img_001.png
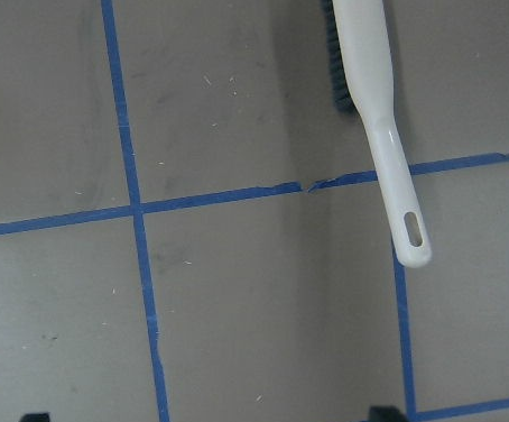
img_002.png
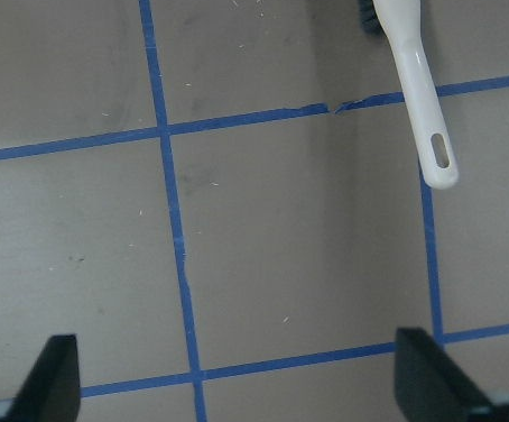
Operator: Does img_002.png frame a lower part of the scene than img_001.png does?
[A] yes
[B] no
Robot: A
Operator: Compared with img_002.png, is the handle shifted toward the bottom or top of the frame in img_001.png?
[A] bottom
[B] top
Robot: A
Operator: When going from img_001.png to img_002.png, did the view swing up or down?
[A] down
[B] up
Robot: A
